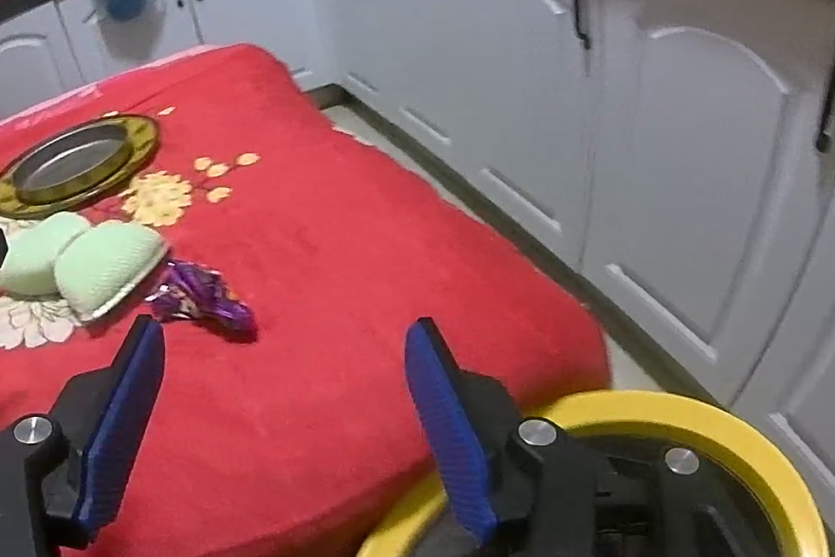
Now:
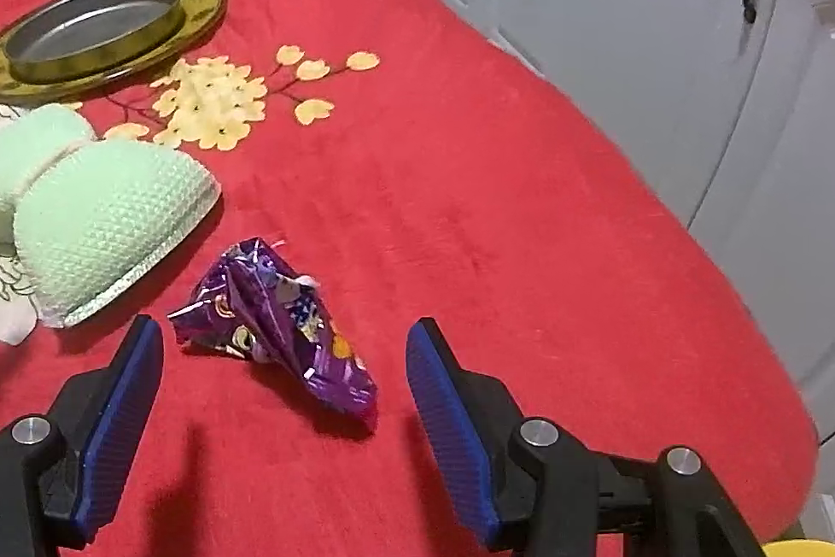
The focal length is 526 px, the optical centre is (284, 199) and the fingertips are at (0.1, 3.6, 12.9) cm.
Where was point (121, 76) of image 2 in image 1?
[98, 192]
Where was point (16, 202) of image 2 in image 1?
[54, 263]
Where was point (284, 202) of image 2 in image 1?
[205, 245]
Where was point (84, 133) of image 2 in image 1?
[85, 224]
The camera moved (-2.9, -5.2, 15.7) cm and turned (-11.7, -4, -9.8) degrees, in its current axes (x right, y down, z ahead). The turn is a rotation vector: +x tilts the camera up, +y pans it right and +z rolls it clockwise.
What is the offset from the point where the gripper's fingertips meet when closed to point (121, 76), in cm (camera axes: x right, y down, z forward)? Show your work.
Match in image 1: (98, 192)
Lens distortion: too large to triangulate
Estimated depth ≈ 29.0 cm
Right of the camera ≈ -9.5 cm
Down from the camera ≈ -7.2 cm
From the fingertips = (right, down, depth) - fingertips = (-9.5, -7.2, 29.0) - (0.1, 3.6, 12.9) = (-9.6, -10.8, 16.1) cm
Between the fingers? no
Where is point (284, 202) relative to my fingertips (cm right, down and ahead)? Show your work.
Match in image 1: (205, 245)
Lens distortion: small
Without the rotation = (205, 245) rotated by (11.7, 4, 9.8) degrees = (244, 127)
Shift in y = 127 - 202 = -75 px
Pixels from centre = 127 - 199 = -72 px
Depth = (focal length · move down - pixels from centre · move ahead) / shift = (526 · (-5.2) - (-72) · 15.7) / (-75) = (-2735.2 - (-1130.4)) / (-75) = -1604.8 / (-75) = 21.4 cm
Right of the camera = (x - centre x) · depth / focal length = (284 - 284) · 21.4 / 526 = 0.0 cm
Down from the camera = (y - centre y) · depth / focal length = (202 - 199) · 21.4 / 526 = 0.1 cm
From the fingertips = (right, down, depth) - fingertips = (0.0, 0.1, 21.4) - (0.1, 3.6, 12.9) = (-0.1, -3.5, 8.5) cm
Between the fingers? no
